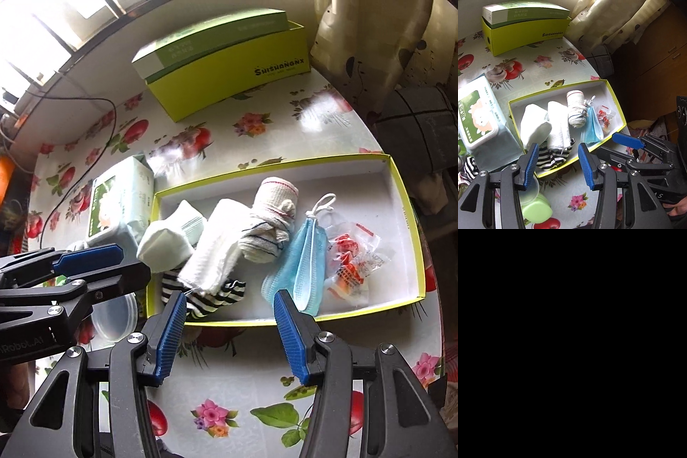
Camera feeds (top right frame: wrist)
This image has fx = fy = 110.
Question: Say the depth of the yellow-rimmed white tray at column 614, row 99. Report lengths in cm. A rough figure will do.
Answer: 29 cm

Question: Longest visible extent of the rolled striped cloth at column 576, row 107? Report lengths in cm. A rough figure will do.
Answer: 8 cm

Question: Of the two, the yellow box at column 526, row 33 and the black-and-white striped sock at column 553, row 158, which one is farther back?
Answer: the yellow box

Question: How far are the blue face mask at column 590, row 123 and the red-printed plastic packet at column 605, row 117 from each other? Report lengths in cm. A rough figure will do.
Answer: 5 cm

Question: Jaw opening for the rolled striped cloth at column 576, row 107? Report lengths in cm. A rough figure will do.
Answer: 4 cm

